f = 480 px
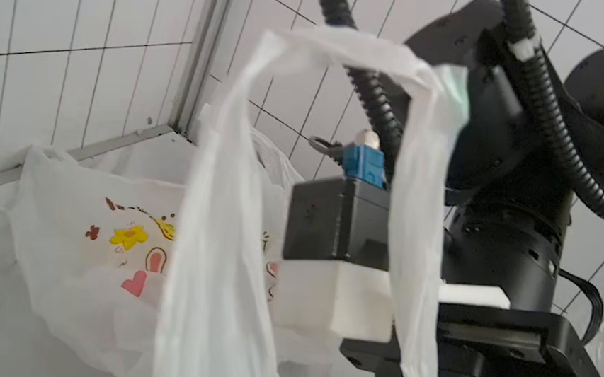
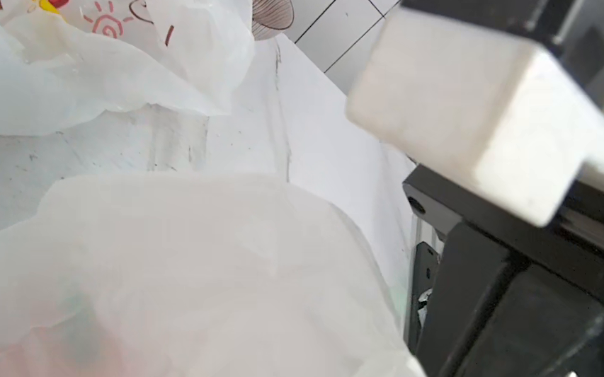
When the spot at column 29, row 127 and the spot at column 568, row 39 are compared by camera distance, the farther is the spot at column 29, row 127.
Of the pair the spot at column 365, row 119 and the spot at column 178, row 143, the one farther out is the spot at column 178, row 143.
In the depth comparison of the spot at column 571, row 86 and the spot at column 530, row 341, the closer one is the spot at column 571, row 86.
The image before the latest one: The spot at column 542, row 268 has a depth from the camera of 0.21 m.
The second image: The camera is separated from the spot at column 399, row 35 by 0.08 m.
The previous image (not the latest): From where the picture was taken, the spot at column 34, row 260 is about 0.49 m away.
